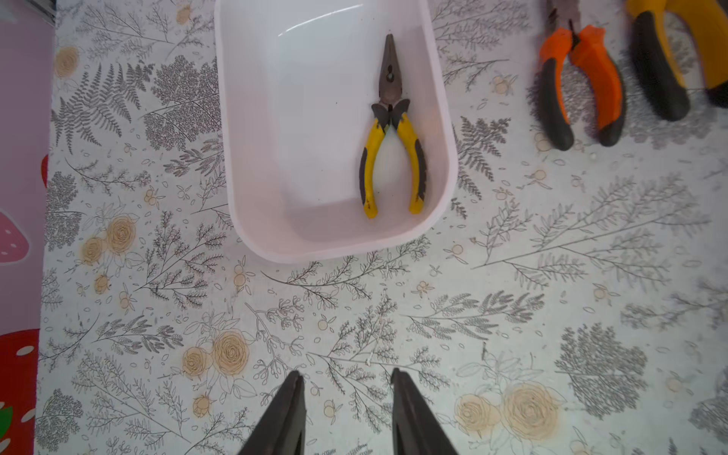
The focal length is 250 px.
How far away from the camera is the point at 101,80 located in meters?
0.308

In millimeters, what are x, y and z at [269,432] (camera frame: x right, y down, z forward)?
(-22, 47, 66)

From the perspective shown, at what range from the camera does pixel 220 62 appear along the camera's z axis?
0.204 meters

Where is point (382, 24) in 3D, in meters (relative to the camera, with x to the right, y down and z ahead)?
(0.025, -0.189, 0.243)

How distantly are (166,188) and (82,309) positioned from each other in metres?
0.158

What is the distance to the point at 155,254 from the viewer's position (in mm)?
270

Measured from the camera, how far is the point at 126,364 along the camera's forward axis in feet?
0.867

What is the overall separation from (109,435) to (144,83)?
361 millimetres

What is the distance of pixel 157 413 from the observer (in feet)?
0.827

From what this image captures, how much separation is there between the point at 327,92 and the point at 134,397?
347 millimetres

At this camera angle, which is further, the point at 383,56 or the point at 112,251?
the point at 112,251

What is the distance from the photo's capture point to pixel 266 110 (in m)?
0.252

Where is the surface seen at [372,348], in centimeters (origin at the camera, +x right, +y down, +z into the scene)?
(1.5, 9.0, 21.9)

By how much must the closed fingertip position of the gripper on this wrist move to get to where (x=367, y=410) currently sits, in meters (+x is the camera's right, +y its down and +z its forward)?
(0.010, 0.087, 0.119)

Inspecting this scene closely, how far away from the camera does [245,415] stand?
0.769 ft

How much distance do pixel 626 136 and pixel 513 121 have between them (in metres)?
0.081

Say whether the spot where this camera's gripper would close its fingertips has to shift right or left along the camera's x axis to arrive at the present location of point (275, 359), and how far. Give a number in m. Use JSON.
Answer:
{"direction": "left", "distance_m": 0.074}

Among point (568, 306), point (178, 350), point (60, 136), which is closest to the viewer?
point (568, 306)

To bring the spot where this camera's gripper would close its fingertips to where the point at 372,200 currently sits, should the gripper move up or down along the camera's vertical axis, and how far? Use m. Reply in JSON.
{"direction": "up", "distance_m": 0.079}

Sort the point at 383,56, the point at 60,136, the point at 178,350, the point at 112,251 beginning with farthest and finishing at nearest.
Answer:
the point at 60,136
the point at 112,251
the point at 178,350
the point at 383,56

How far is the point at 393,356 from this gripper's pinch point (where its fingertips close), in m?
0.132

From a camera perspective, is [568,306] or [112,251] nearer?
[568,306]

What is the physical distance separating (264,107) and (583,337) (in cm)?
32.8

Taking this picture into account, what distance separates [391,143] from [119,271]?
314 mm

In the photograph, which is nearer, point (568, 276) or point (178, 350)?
point (568, 276)

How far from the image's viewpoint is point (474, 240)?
0.693ft

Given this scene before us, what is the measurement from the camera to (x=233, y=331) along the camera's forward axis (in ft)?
0.803
